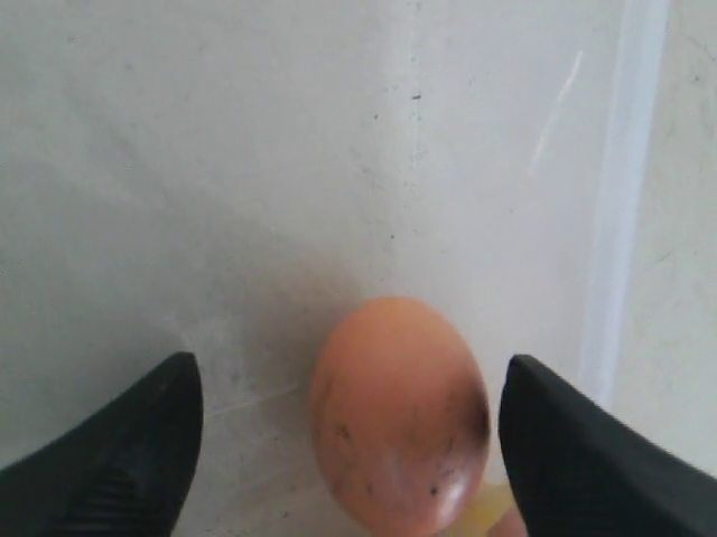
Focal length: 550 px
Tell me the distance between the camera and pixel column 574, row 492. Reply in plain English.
The estimated depth of pixel column 574, row 492 from the camera is 8.7 centimetres.
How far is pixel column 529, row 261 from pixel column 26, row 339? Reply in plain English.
The estimated distance from pixel column 26, row 339 to pixel column 529, row 261 is 13.4 centimetres.
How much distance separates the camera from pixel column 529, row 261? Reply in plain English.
The photo places pixel column 529, row 261 at a depth of 17.1 centimetres.
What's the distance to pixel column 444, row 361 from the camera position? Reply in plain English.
Pixel column 444, row 361 has a depth from the camera of 10.6 centimetres.
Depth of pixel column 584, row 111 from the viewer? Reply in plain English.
From where the picture was taken, pixel column 584, row 111 is about 16.8 centimetres away.
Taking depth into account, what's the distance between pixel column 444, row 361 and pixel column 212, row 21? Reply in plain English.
Between pixel column 444, row 361 and pixel column 212, row 21, the distance is 7.9 centimetres.
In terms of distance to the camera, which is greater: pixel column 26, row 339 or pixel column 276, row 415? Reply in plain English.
Of pixel column 26, row 339 and pixel column 276, row 415, the one with the larger depth is pixel column 276, row 415.
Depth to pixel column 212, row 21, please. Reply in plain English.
Measured from the camera, pixel column 212, row 21 is 10.6 centimetres away.
